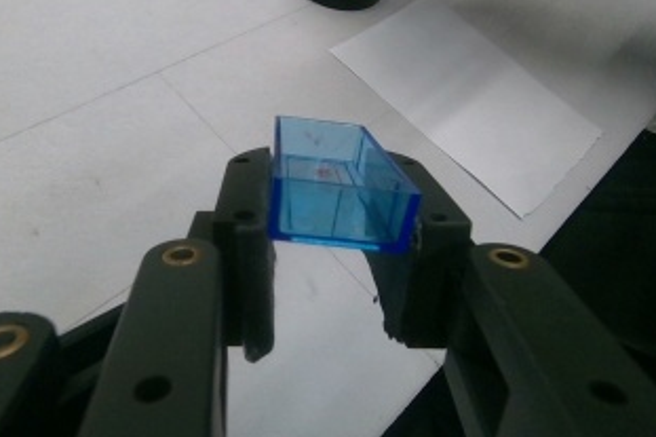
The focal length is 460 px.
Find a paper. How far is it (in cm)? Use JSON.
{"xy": [505, 127], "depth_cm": 27.1}
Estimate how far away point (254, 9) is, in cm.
27.9
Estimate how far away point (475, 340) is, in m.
0.08
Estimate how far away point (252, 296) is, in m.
0.09
